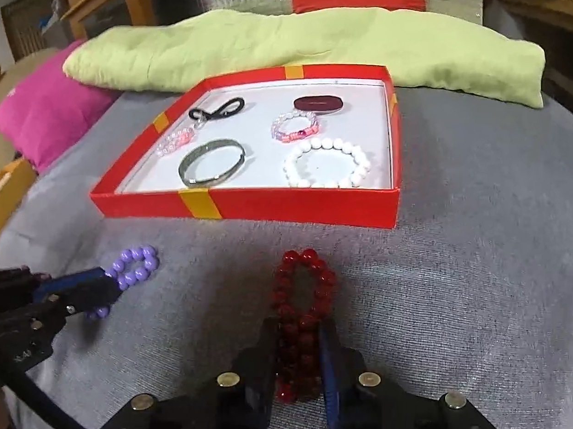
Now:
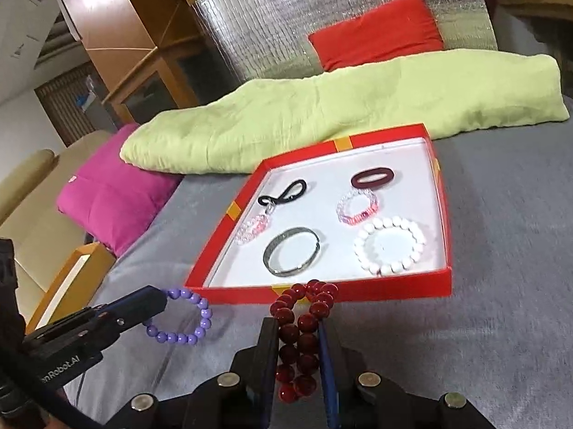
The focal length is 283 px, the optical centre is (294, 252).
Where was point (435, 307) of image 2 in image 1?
[373, 238]
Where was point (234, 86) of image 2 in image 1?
[197, 13]
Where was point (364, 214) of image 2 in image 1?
[302, 133]
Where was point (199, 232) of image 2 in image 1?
[122, 146]
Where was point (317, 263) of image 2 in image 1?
[238, 176]
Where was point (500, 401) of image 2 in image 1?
[451, 364]
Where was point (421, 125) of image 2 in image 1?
[383, 67]
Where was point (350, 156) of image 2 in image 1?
[300, 85]
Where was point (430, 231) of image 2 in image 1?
[376, 160]
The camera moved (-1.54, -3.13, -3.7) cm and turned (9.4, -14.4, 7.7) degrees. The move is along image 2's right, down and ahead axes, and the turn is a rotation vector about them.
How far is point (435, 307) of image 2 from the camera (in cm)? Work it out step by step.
Match in image 1: (373, 238)
Lens distortion: too large to triangulate
Depth ≈ 18.4 cm
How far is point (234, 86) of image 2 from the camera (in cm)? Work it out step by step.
Match in image 1: (197, 13)
Lens distortion: too large to triangulate
Depth ≈ 99.9 cm
